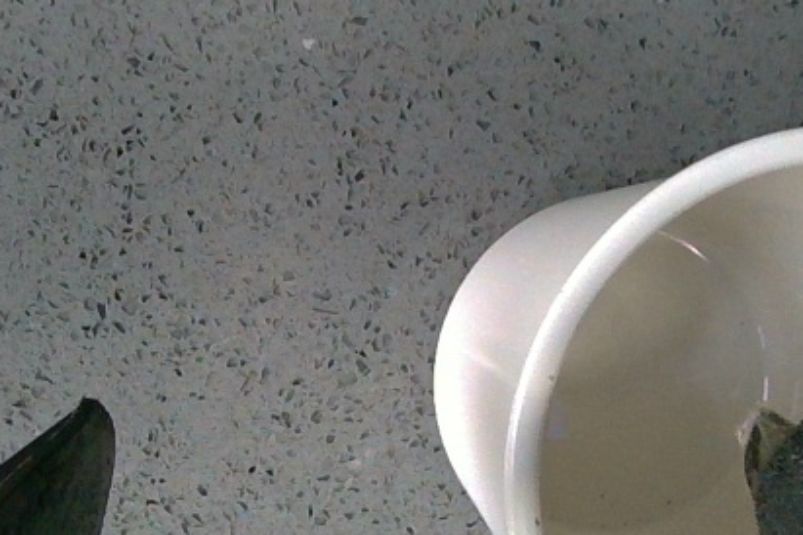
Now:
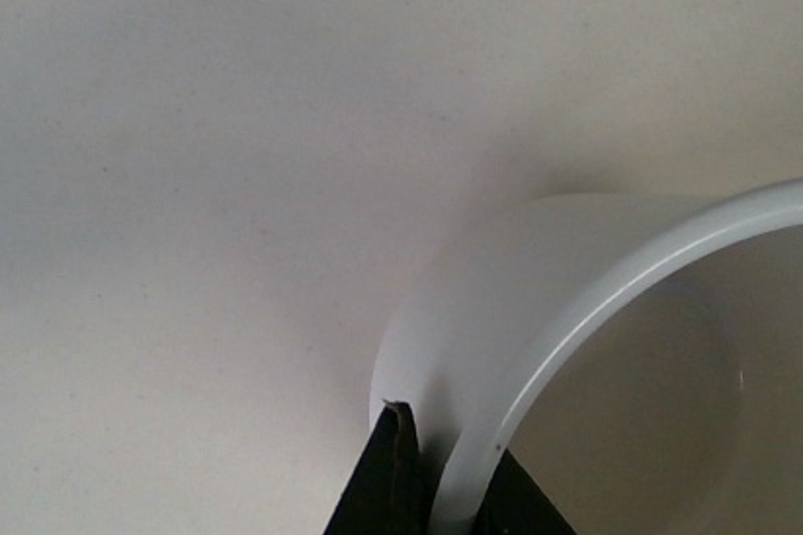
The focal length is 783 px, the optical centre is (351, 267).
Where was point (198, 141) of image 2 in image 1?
out of view
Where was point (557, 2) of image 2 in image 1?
out of view
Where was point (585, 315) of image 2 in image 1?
moved
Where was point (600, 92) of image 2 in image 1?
out of view
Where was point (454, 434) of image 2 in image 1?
on the gripper
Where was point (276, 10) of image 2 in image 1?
out of view
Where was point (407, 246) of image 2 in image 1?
out of view
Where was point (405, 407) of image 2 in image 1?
on the gripper
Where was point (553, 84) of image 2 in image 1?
out of view
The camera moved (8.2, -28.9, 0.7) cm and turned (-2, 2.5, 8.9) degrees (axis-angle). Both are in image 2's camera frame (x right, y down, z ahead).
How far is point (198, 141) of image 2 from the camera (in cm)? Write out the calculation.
Match in image 1: out of view, so can't triangulate
Depth ≈ 17.7 cm
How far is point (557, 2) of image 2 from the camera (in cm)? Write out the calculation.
Match in image 1: out of view, so can't triangulate
Depth ≈ 18.3 cm
